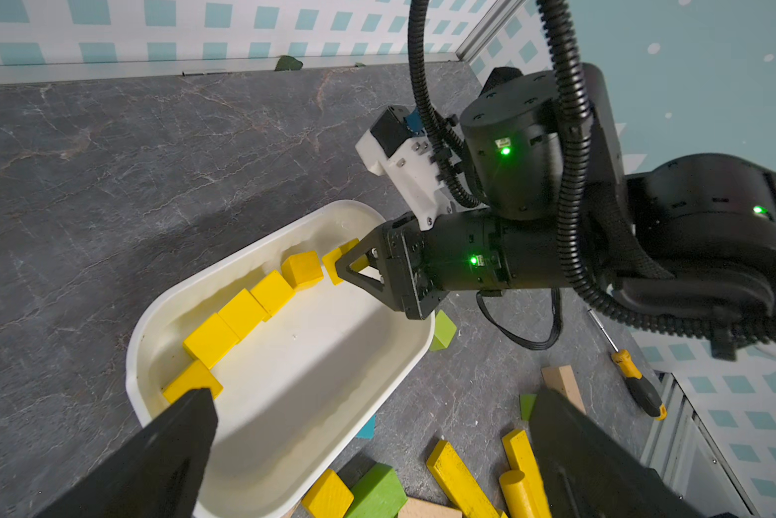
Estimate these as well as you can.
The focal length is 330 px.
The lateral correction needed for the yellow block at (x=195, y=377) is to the left.
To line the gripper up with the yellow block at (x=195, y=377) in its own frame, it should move 13cm to the left and 12cm down.
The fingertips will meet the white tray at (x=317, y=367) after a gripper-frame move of 5cm to the left, 18cm down and 17cm forward.
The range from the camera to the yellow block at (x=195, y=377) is 25cm.
